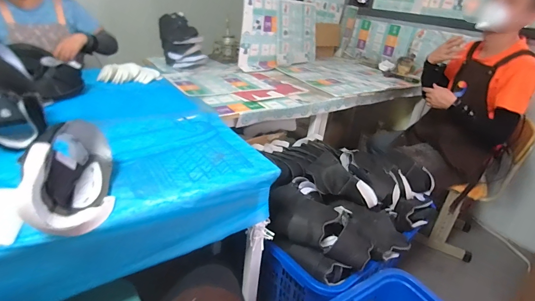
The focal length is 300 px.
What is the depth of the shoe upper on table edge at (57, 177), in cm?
61.0
